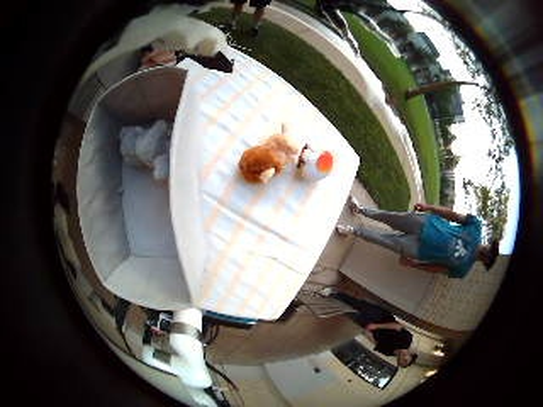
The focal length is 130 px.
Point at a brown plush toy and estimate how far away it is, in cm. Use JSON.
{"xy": [265, 160], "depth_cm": 23.9}
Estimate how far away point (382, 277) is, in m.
1.014
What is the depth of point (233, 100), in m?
0.272
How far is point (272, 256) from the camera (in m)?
0.326
